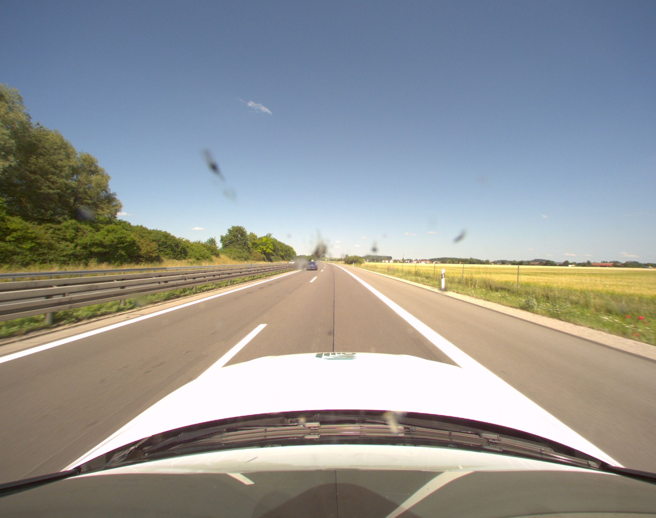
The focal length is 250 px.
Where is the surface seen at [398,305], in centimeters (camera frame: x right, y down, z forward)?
(229, 150, 805)

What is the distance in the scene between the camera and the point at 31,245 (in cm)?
2126

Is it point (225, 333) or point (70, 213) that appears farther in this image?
point (70, 213)

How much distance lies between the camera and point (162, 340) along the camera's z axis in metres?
4.98

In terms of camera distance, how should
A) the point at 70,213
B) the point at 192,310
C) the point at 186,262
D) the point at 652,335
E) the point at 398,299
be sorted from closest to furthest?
1. the point at 652,335
2. the point at 192,310
3. the point at 398,299
4. the point at 70,213
5. the point at 186,262

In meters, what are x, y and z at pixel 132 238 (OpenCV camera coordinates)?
(-24.38, -2.56, 31.52)

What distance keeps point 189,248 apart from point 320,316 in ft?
161

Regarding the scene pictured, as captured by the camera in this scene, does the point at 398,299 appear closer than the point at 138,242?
Yes

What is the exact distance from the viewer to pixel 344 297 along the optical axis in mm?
9955

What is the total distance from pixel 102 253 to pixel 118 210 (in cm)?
2383

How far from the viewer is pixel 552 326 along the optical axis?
17.5 ft

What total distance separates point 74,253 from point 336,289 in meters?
27.5

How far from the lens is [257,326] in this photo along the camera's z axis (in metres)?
5.75

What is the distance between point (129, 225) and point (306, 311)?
39.7m

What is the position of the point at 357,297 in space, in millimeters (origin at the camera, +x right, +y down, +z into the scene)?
(1204, 1532, 9950)

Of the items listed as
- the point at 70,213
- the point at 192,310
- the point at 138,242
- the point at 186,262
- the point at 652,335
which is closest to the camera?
the point at 652,335

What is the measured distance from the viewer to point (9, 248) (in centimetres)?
1986

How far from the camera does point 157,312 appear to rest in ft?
25.4

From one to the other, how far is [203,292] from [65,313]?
5897 millimetres

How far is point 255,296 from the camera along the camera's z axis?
11.1 m

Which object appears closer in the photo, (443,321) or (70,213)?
(443,321)

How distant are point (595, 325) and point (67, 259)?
36015 mm

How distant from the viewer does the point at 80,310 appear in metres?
6.88
